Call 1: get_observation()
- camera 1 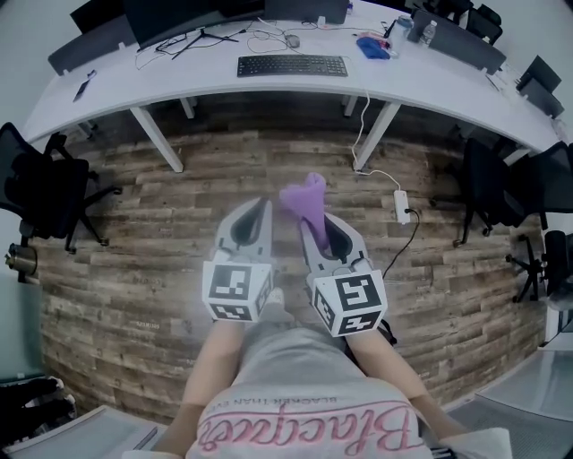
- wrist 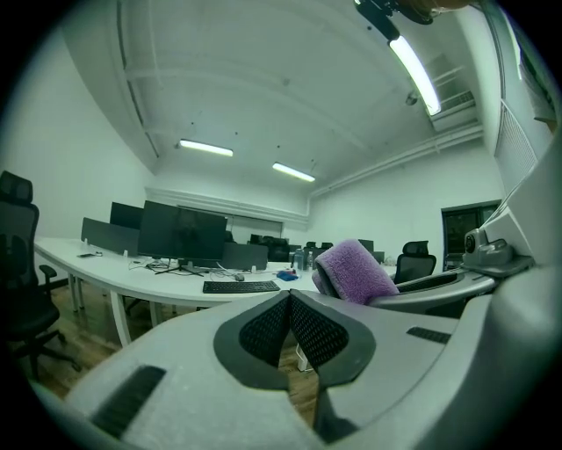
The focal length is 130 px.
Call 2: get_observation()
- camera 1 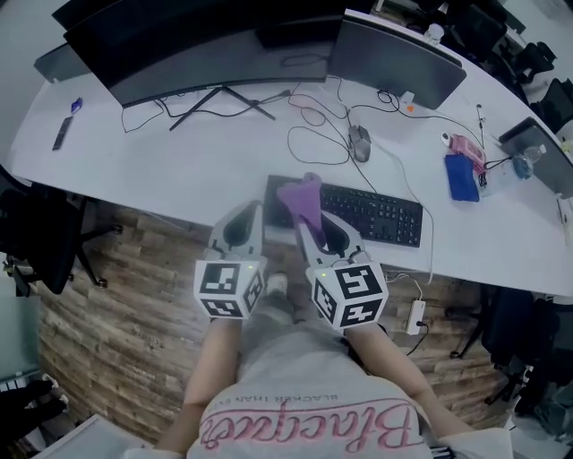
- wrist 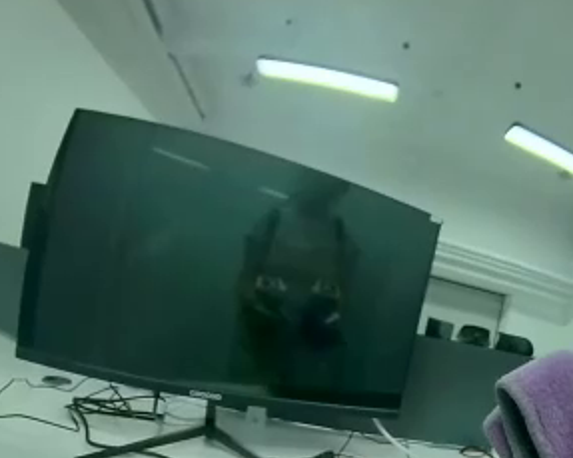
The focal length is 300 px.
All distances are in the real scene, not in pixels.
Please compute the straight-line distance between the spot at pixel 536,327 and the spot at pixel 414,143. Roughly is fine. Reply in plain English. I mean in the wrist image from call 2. Measured in 3D, the distance from the spot at pixel 536,327 to the spot at pixel 414,143 is 2.8m.
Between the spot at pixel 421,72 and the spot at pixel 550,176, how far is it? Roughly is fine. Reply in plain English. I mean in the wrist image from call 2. A straight line from the spot at pixel 550,176 to the spot at pixel 421,72 would be 2.0m long.
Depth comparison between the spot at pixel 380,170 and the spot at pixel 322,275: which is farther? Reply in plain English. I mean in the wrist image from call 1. Depth comparison of the spot at pixel 380,170 and the spot at pixel 322,275: the farther is the spot at pixel 380,170.
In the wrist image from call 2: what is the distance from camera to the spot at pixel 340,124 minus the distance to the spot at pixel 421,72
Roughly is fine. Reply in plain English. The distance from the camera to the spot at pixel 340,124 exceeds that to the spot at pixel 421,72 by 1.1m.
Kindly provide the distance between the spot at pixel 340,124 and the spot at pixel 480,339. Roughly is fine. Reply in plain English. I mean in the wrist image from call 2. The actual distance between the spot at pixel 340,124 and the spot at pixel 480,339 is close to 3.0m.
